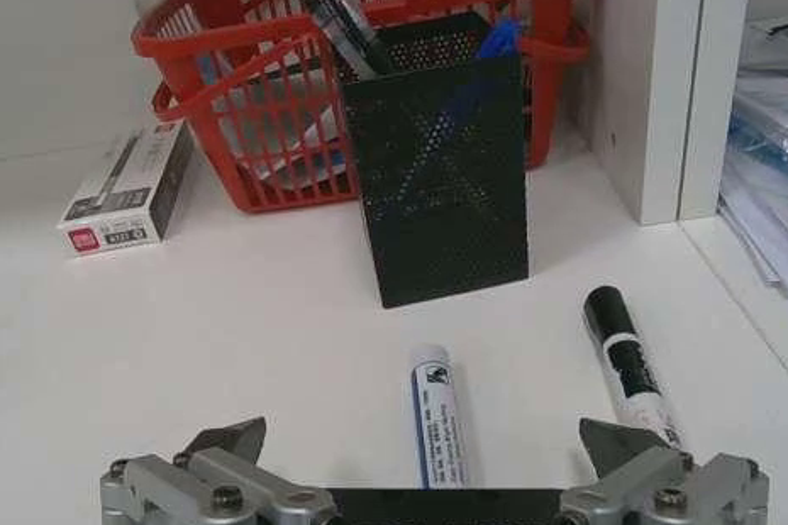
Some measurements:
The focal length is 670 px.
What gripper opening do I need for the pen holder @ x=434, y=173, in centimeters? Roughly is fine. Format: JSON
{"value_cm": 7}
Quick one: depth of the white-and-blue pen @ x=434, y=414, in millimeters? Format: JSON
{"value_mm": 238}
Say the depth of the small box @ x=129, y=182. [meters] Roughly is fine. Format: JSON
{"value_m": 0.42}
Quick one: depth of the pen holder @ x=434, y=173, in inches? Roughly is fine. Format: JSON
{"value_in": 11}
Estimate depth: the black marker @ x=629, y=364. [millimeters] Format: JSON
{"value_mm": 246}
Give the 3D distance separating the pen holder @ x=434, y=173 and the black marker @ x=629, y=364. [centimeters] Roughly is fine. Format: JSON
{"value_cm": 11}
